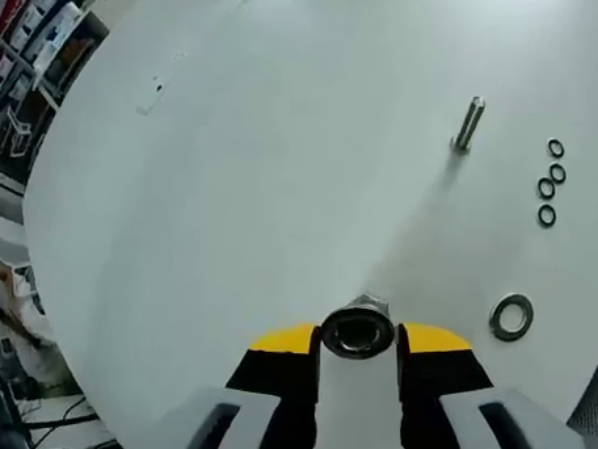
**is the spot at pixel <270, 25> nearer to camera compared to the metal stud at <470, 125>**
no

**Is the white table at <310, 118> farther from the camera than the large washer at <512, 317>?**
yes

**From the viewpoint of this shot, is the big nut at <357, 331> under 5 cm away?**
no

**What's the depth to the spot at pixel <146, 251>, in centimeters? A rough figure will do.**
27

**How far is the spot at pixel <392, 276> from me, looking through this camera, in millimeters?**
187

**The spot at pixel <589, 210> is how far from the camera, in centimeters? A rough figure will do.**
14

